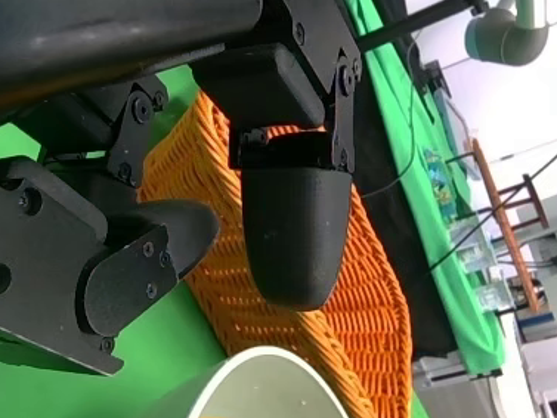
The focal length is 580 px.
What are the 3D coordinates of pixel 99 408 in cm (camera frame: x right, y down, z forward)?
(-8.8, 9.8, 28.6)

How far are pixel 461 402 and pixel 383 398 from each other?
190.0 centimetres

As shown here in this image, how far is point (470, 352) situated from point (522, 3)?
850 mm

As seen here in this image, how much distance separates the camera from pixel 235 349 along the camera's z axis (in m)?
0.395

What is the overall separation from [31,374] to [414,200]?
795mm

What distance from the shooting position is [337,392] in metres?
0.360

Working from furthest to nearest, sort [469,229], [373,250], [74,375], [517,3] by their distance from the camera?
1. [517,3]
2. [469,229]
3. [373,250]
4. [74,375]

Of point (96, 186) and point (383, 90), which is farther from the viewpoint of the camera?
point (383, 90)

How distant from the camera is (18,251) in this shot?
8.6 centimetres

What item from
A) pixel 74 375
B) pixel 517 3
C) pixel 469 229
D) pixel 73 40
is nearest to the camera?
pixel 73 40

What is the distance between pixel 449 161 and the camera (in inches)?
50.53

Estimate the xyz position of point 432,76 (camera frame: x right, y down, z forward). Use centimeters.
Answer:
(45.7, -39.6, 170.9)

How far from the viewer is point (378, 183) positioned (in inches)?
37.92

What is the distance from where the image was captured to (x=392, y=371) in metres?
0.485

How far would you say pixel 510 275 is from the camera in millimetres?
1148

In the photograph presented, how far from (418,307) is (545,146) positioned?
1230 millimetres

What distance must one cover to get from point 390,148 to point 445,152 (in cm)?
40.7

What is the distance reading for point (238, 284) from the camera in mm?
364

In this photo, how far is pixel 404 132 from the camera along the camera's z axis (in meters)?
0.956

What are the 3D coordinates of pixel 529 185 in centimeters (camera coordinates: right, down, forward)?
(55.7, -5.3, 127.9)

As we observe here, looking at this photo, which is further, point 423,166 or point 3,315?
point 423,166

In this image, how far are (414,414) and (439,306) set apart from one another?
343mm

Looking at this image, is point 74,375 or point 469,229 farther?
point 469,229
